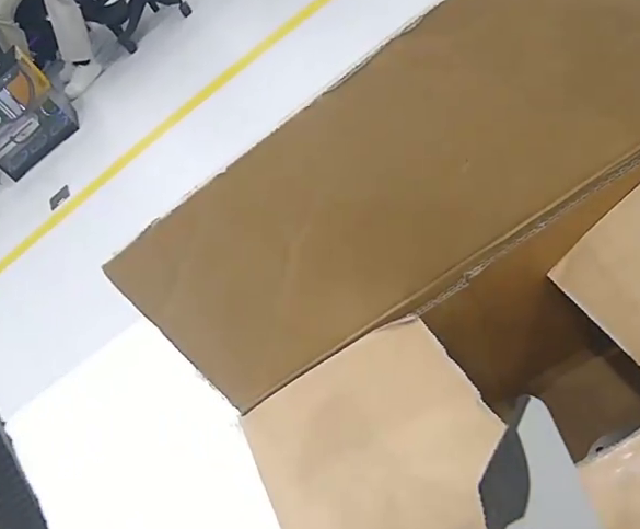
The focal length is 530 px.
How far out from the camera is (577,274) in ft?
1.037

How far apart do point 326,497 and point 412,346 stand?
93mm

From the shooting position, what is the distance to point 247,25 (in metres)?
2.448

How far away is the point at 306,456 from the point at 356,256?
0.109m

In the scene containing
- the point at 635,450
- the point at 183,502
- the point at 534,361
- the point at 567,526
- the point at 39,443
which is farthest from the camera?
the point at 39,443

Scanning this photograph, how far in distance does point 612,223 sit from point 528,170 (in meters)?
0.063

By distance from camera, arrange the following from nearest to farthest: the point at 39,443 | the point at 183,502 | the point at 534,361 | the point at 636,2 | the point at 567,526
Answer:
the point at 567,526 < the point at 636,2 < the point at 534,361 < the point at 183,502 < the point at 39,443

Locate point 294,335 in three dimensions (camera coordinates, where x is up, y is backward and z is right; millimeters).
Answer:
(-39, -293, -14)

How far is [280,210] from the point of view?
26.4cm

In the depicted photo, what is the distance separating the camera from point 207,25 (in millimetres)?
2650

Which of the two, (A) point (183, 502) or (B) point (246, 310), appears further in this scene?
(A) point (183, 502)

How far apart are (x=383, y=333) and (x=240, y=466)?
0.801 feet

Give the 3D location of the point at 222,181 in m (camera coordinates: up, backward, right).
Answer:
(0.038, -0.251, -0.045)

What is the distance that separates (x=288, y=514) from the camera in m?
0.254

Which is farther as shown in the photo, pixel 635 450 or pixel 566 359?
pixel 566 359

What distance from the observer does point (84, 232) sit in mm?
2051

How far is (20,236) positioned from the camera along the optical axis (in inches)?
89.87

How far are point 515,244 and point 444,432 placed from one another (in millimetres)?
114

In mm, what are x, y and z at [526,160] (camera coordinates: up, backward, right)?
(50, -290, 102)

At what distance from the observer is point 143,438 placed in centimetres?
52.8

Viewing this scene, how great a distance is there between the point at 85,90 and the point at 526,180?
3053 millimetres

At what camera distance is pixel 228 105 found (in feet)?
7.005

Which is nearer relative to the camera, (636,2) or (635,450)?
(635,450)
